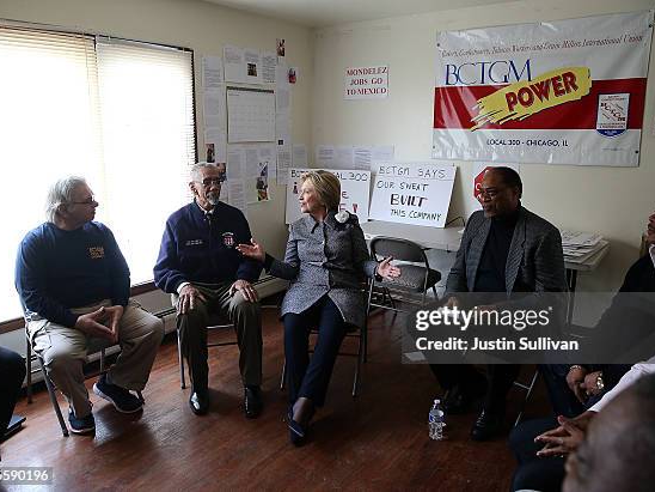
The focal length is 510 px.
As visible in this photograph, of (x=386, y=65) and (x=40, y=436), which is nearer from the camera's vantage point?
(x=40, y=436)

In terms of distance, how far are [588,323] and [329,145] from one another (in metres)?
2.64

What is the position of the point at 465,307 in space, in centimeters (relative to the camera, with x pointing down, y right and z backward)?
(32, 71, -263)

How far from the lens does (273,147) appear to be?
4.44m

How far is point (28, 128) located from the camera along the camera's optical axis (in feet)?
9.23

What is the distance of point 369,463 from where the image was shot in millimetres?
2282

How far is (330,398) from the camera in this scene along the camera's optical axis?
9.46ft

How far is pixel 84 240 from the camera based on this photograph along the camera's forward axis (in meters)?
2.64

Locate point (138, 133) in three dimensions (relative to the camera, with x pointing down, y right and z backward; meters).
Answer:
(-0.74, -1.24, -3.38)

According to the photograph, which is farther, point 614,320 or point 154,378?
point 154,378

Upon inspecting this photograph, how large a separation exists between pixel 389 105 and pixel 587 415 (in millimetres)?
3320

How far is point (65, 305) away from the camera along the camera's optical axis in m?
2.57

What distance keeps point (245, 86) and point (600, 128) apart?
262 centimetres

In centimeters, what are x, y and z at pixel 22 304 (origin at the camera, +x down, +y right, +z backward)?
(28, -148, -250)

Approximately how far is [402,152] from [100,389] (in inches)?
113

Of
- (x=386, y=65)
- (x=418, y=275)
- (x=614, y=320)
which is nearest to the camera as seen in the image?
(x=614, y=320)

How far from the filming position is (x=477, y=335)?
2605 millimetres

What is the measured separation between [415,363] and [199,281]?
4.87 ft

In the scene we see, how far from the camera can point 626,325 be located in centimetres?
207

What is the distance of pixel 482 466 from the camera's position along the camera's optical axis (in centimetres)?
228

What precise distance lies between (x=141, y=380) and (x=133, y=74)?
6.24 feet

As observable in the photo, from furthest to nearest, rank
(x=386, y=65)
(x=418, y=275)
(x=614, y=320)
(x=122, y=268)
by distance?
(x=386, y=65) → (x=418, y=275) → (x=122, y=268) → (x=614, y=320)

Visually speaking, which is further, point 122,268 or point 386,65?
point 386,65
